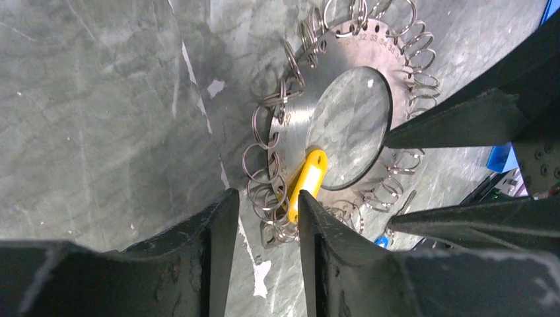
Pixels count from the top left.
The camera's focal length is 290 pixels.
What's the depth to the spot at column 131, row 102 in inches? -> 4.4 in
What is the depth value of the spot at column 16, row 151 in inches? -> 3.8 in
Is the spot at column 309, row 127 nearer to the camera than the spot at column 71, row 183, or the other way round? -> the spot at column 71, row 183
